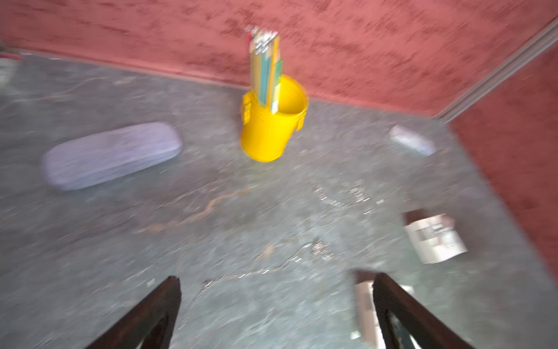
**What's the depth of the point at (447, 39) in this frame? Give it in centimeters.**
47.8 cm.

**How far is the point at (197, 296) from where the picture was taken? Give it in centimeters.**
25.2 cm.

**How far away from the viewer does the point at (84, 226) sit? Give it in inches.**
9.9 in.

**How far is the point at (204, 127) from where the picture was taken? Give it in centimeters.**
37.8 cm.

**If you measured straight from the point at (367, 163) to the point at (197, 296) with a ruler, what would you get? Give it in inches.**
16.8 in.

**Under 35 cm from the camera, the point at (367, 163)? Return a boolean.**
False

